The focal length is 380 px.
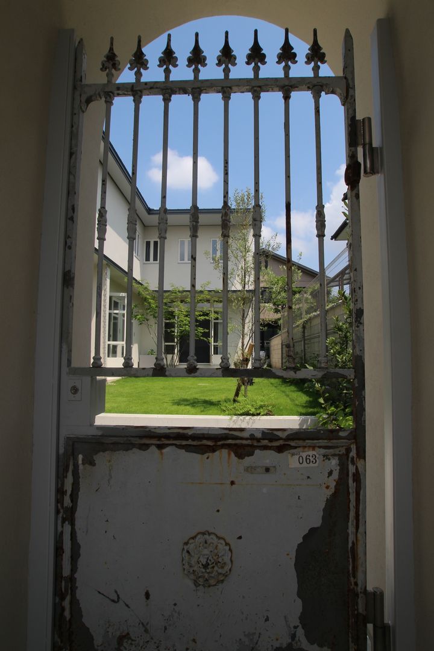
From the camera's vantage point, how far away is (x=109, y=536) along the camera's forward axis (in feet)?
4.68

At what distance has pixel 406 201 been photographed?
1352 mm

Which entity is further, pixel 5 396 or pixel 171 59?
pixel 171 59

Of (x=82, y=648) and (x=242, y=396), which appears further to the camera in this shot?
(x=242, y=396)

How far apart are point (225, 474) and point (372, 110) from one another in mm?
1618

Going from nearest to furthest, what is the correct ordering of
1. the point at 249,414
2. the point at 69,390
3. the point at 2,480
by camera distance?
1. the point at 2,480
2. the point at 69,390
3. the point at 249,414

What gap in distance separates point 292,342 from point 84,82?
4.44 ft

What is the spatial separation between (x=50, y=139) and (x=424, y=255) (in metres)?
1.42

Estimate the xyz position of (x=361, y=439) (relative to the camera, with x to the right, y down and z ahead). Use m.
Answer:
(0.52, 0.41, 1.39)

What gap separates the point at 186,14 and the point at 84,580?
2.56 metres

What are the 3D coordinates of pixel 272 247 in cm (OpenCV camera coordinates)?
(108, -151, 739)

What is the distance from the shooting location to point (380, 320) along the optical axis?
162 centimetres

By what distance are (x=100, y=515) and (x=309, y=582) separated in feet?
2.63

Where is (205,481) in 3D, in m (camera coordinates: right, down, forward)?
(-0.04, 0.58, 1.43)

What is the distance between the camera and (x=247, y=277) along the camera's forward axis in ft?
24.2

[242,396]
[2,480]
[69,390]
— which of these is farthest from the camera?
[242,396]

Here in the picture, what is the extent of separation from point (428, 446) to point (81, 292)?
4.77 ft

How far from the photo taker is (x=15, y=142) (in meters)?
1.28

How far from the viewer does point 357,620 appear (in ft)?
4.45

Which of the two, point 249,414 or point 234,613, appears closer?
point 234,613

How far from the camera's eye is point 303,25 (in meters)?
1.91

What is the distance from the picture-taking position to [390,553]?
4.32 feet

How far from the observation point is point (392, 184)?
138 cm
